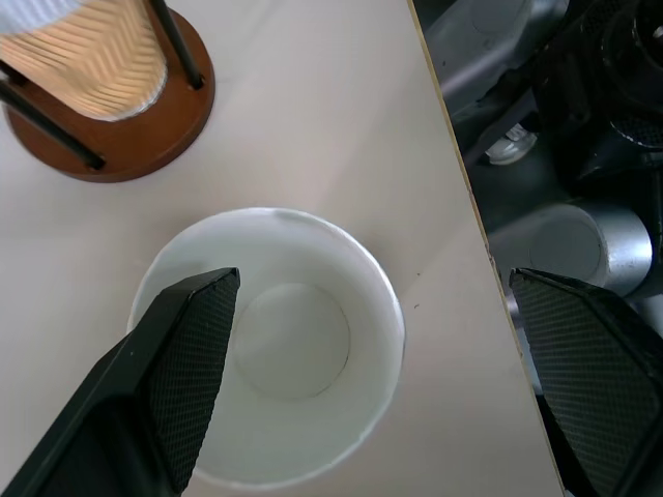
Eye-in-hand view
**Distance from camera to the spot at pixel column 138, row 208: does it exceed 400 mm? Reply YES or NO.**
NO.

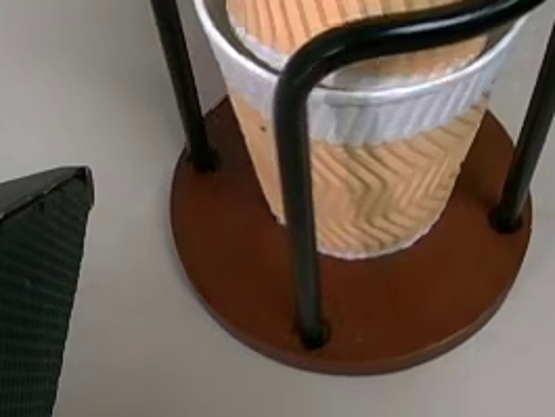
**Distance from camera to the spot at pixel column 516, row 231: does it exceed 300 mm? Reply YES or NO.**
NO.

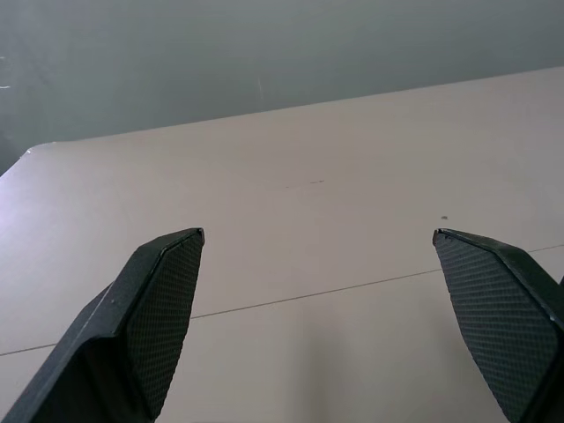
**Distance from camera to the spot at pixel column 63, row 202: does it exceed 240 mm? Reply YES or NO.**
YES.

